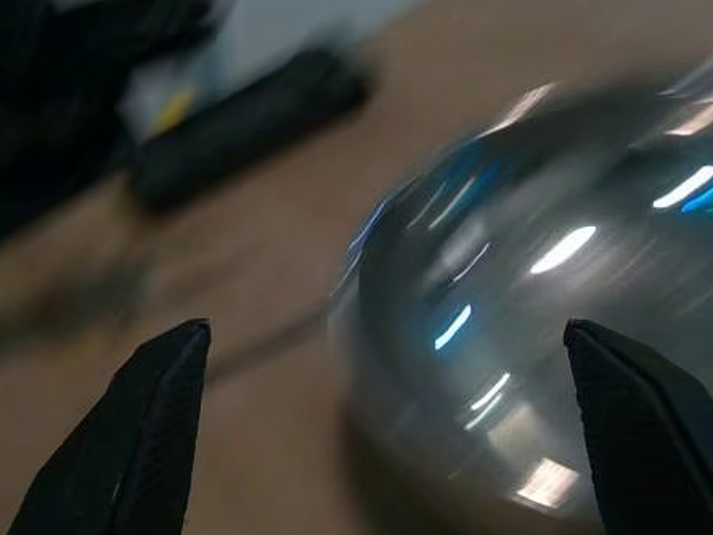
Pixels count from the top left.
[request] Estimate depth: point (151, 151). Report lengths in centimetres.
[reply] around 46 centimetres
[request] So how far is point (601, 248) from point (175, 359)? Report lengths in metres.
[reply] around 0.17 metres
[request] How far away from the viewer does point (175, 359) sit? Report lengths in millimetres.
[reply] around 90 millimetres
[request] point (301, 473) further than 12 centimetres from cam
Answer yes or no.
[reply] yes
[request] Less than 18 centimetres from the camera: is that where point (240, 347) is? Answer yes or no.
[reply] no
